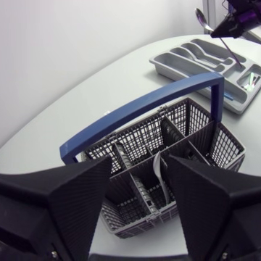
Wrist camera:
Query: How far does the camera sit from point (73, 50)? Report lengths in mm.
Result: 580
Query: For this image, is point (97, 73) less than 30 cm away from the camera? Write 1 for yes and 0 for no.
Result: 0
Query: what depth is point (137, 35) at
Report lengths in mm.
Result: 738
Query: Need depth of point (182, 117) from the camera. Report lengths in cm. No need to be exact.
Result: 30
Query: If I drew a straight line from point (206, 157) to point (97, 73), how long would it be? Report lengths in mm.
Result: 567
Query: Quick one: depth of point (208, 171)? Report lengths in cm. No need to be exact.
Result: 7
